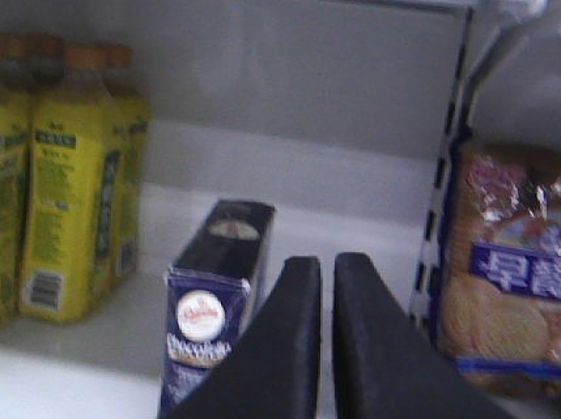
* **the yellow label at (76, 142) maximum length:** 17 cm
